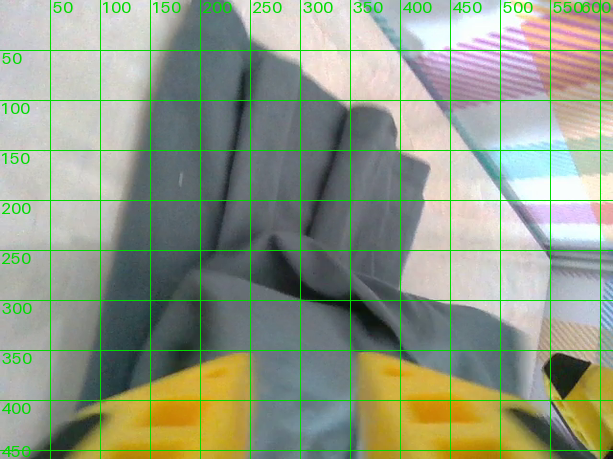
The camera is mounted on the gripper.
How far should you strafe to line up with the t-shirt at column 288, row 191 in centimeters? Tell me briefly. Best guess: 0.8 cm left.
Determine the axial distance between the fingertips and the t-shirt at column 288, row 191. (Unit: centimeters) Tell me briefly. 14.8 cm more.
